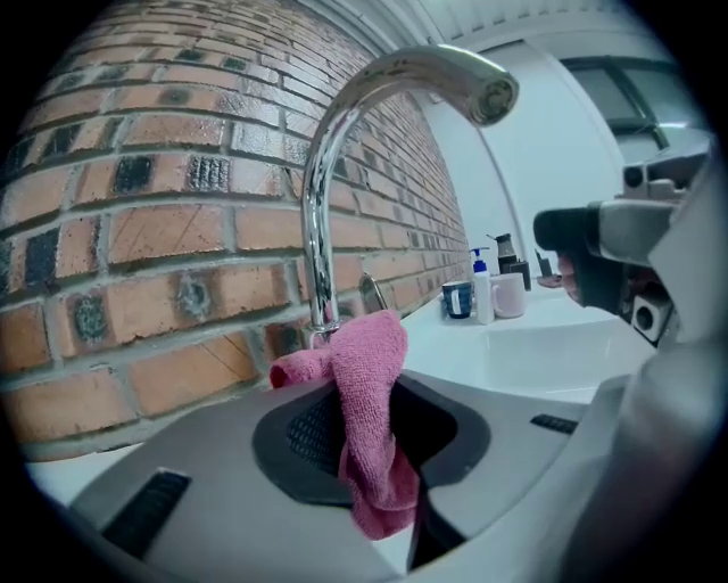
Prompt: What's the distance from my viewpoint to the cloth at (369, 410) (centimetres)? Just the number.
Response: 8

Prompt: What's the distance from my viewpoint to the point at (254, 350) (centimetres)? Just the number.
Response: 14

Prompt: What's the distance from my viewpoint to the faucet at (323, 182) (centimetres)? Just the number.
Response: 11

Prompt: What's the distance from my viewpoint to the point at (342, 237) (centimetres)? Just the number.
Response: 25

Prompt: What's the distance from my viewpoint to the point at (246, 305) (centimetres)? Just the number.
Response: 14

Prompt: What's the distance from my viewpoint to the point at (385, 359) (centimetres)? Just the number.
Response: 9

